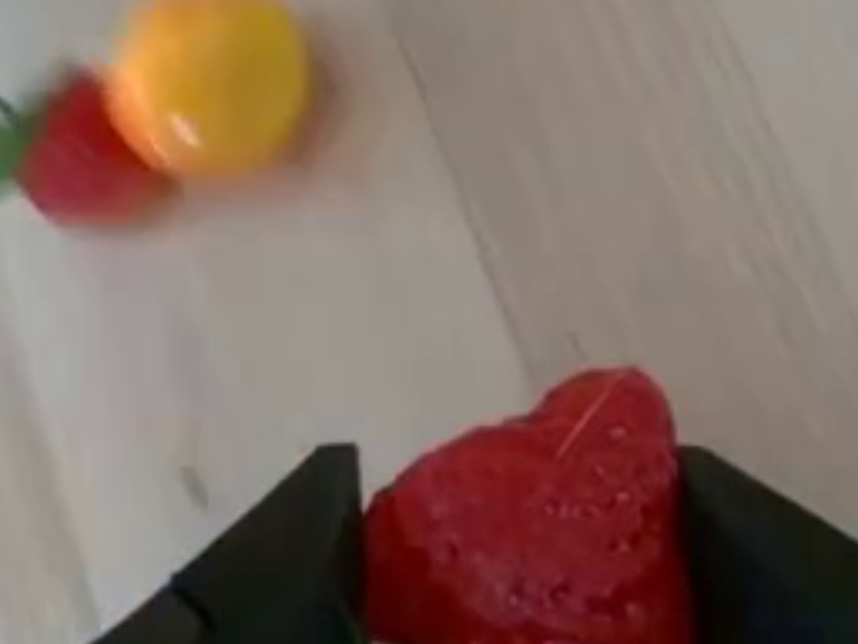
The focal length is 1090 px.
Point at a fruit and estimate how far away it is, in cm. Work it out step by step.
Pixel: (209, 72)
Endpoints: (112, 85), (309, 73)
Apparent span = sqrt((309 - 112)^2 + (85 - 73)^2) = 197 px
Actual span: about 3.0 cm
Depth = focal length * actual span / apparent span = 1090 * 3.0 / 197 = 16.6 cm
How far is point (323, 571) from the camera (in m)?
0.078
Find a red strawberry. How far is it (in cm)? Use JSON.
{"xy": [524, 555], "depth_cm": 8.9}
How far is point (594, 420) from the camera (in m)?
0.099
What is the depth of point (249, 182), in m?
0.188
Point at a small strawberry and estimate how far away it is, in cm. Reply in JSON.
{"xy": [45, 149], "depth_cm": 18.5}
